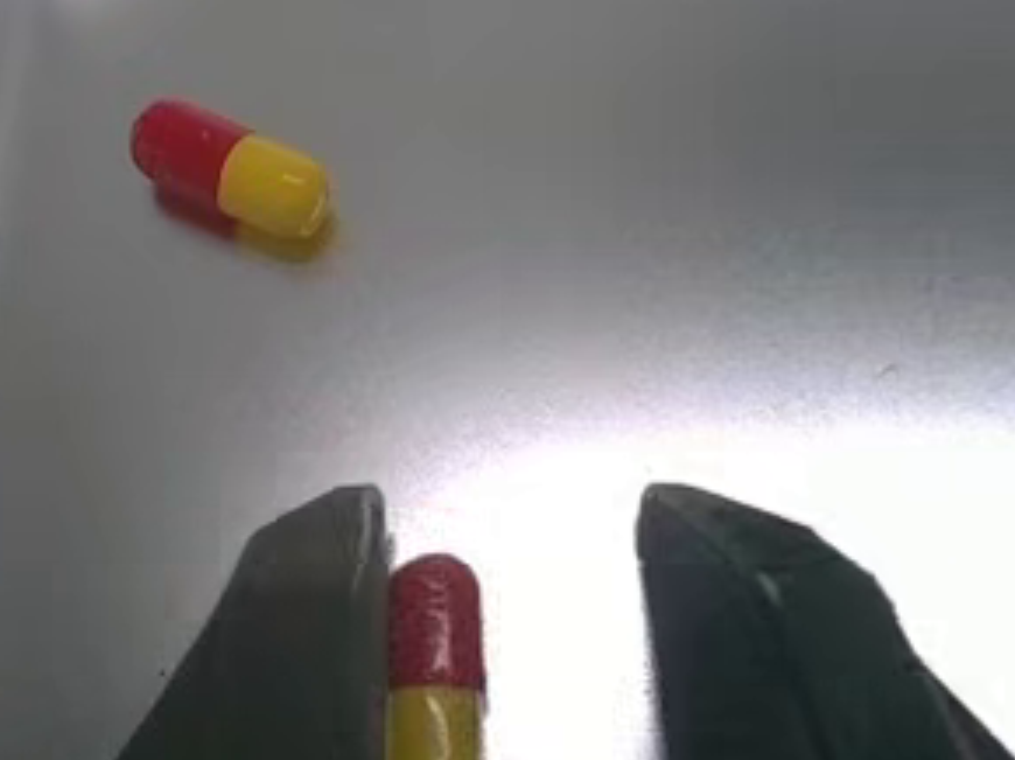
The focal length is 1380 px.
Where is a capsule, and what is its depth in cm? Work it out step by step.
Pixel: (204, 159)
Opposite edges: (135, 131), (326, 218)
Span in pixels = √((326 - 135)² + (218 - 131)²) = 210 px
Physical span ≈ 1.9 cm
Depth = focal length × physical span / span in pixels = 1380 × 1.9 / 210 = 12.5 cm
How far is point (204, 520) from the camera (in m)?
0.108
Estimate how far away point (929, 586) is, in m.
0.099
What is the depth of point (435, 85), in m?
0.122
